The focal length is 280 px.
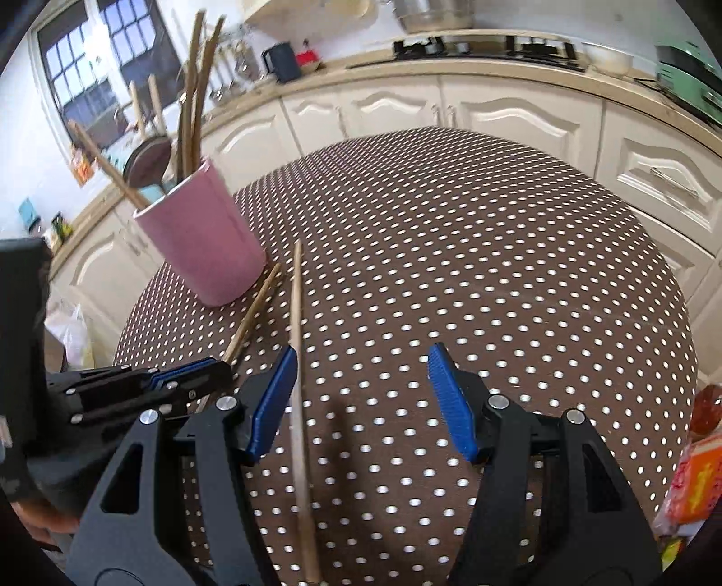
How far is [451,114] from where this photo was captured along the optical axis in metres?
0.597

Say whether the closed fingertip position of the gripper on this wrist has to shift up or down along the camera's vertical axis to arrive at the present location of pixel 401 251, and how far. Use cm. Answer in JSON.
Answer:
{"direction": "up", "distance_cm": 5.7}

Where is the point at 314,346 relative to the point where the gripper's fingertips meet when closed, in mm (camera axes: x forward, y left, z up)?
(43, 32, -7)

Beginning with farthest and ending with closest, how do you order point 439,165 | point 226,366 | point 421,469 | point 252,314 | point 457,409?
1. point 439,165
2. point 252,314
3. point 226,366
4. point 421,469
5. point 457,409

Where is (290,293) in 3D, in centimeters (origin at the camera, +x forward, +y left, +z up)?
(21.0, 5.6, -1.2)

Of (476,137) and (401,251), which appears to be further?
(476,137)

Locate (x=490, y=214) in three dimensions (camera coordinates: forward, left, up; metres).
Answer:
(0.213, -0.107, 0.054)

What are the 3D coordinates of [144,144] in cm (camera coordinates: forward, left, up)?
(10.3, 11.9, 7.3)

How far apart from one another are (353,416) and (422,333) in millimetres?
62

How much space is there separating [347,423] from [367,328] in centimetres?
6.1

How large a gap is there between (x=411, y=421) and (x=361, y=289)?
9.8 cm

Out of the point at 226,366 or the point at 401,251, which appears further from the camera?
the point at 401,251

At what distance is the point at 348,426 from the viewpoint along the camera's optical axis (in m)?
0.132

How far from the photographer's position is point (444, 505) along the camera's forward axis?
9.2 cm

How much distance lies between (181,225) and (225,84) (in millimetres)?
1663

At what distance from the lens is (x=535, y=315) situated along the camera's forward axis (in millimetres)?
144

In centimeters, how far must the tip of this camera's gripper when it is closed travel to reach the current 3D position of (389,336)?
3.9

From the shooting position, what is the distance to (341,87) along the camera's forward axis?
2.529 ft

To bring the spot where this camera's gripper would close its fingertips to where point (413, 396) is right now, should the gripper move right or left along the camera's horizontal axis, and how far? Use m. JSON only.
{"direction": "right", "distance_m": 0.025}

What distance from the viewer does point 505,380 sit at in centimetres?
12.6

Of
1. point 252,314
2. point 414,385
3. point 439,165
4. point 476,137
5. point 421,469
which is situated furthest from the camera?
point 476,137

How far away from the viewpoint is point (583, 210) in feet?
0.611

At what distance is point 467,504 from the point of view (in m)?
0.088

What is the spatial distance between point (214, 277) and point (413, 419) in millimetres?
182

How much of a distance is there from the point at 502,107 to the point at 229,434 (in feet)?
2.309

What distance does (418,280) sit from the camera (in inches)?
7.38
